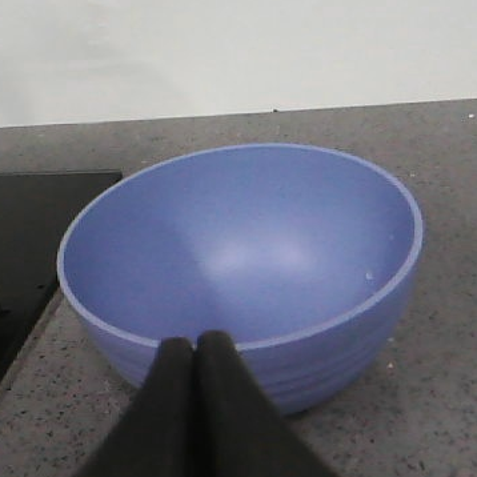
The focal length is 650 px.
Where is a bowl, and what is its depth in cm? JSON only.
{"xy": [284, 247], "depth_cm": 33.4}
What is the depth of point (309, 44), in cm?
52.3
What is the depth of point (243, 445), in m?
0.078
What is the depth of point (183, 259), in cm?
33.9
